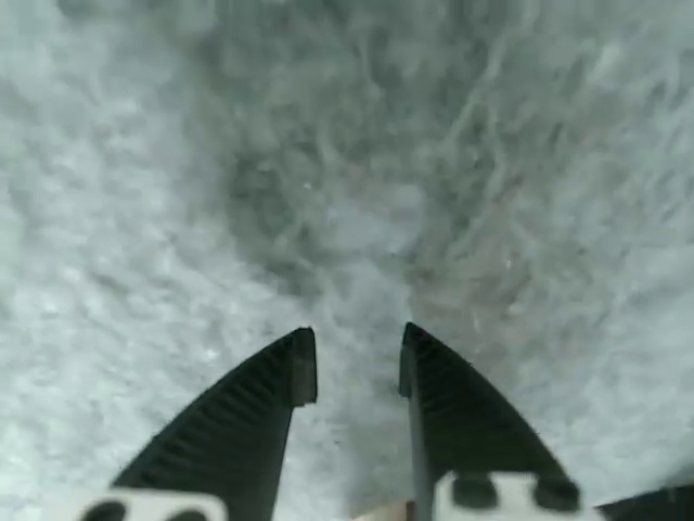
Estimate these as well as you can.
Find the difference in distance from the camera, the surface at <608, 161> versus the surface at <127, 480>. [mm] About 31 millimetres.
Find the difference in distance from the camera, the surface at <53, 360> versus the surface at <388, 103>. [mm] About 39 millimetres.
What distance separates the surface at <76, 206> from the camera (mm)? Estimated at 109 millimetres.
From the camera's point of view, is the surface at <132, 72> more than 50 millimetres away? yes
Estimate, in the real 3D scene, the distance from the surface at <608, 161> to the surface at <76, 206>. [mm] My estimate is 120 millimetres.
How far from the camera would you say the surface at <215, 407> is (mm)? Maybe 99 millimetres.
